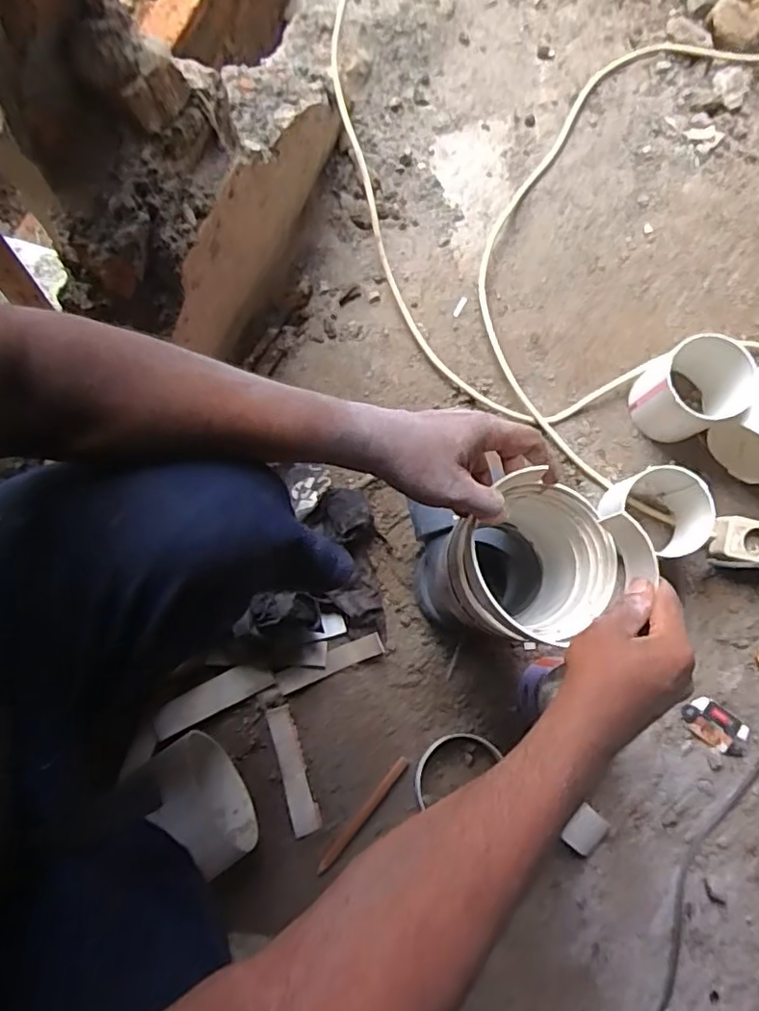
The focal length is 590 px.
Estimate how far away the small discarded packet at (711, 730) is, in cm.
77.4
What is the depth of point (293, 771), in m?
0.716
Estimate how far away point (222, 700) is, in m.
0.716
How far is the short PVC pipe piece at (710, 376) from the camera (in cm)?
81.7
